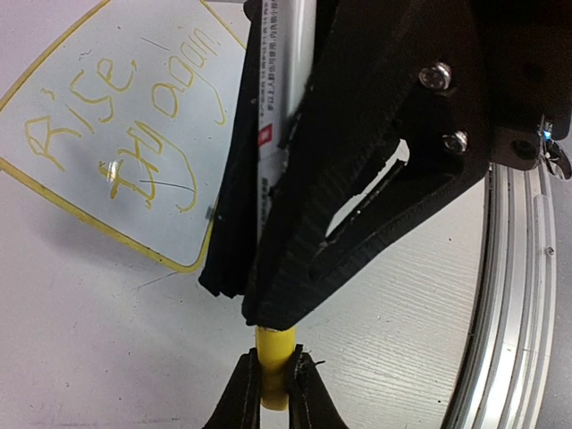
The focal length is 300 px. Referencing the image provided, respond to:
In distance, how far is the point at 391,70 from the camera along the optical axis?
0.138 feet

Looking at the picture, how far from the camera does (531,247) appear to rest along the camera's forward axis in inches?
10.16

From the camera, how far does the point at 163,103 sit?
25.2 centimetres

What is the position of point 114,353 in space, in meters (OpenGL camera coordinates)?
(-0.154, -0.136, -0.236)

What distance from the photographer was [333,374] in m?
0.226

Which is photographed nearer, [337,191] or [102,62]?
[337,191]

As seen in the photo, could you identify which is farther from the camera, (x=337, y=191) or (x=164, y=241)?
(x=164, y=241)

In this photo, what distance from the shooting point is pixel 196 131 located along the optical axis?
282mm

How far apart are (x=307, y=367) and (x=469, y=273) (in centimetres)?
26.5

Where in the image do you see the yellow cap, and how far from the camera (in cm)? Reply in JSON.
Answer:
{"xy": [274, 352], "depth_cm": 7.9}

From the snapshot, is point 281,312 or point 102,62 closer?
point 281,312

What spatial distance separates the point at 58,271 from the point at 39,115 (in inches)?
8.05

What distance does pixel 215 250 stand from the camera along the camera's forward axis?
69mm

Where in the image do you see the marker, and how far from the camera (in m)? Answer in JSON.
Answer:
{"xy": [286, 63], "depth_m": 0.054}

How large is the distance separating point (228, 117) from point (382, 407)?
32.4cm

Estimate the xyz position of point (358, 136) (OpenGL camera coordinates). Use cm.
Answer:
(1.3, 1.2, -4.7)

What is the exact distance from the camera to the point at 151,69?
0.244 meters

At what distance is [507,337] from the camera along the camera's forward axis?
8.47 inches

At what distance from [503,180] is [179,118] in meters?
0.381
